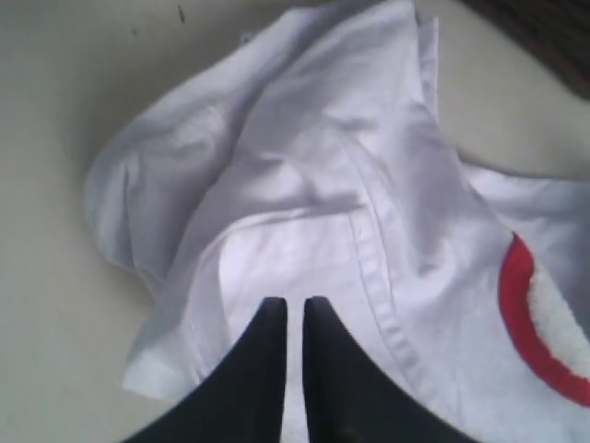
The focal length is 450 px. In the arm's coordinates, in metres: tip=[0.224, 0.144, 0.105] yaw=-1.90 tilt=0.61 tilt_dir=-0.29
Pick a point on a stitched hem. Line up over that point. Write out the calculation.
Stitched hem: pixel (377, 278)
Going straight down, the gripper lands at: (292, 323)
Gap right in the image ≈ 0.037 m
Gap up in the image ≈ 0.020 m
Image right, in the arm's axes = (cos(yaw), sin(yaw)) = (cos(-1.90), sin(-1.90)) = (-0.323, -0.946)
Image up, in the arm's axes = (-sin(yaw), cos(yaw)) = (0.946, -0.323)
Move = gap right × image right + gap up × image up = 0.037 × (-0.323, -0.946) + 0.020 × (0.946, -0.323) = (0.007, -0.041) m
Goal = tip + move = (0.224, 0.144) + (0.007, -0.041) = (0.231, 0.103) m
Length of the move = √(0.007² + (-0.041)²) = 0.042 m
Lined up to begin with (within 0.02 m)? 0.042 ≥ 0.02, so no
